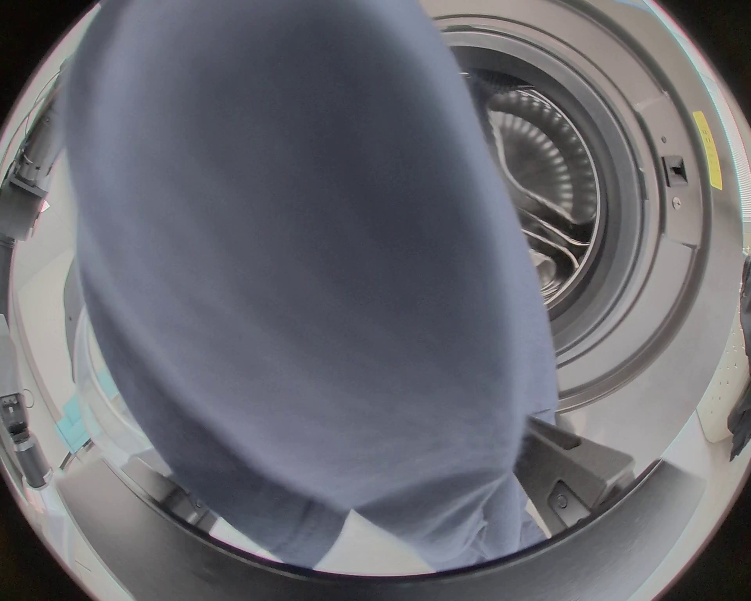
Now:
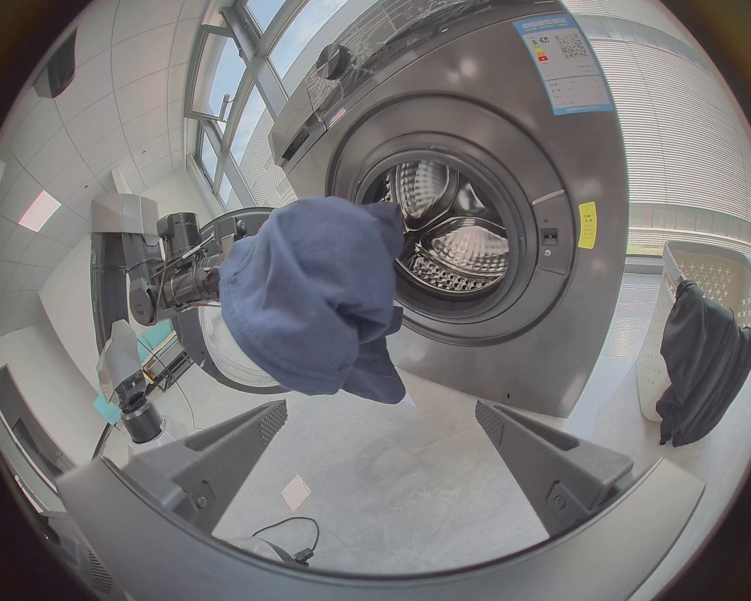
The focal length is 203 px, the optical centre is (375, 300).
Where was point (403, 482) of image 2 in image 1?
out of view
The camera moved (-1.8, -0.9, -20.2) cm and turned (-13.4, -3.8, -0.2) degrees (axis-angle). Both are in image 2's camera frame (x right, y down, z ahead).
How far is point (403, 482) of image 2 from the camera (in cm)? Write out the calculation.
Match in image 1: out of view, so can't triangulate
Depth ≈ 40.0 cm
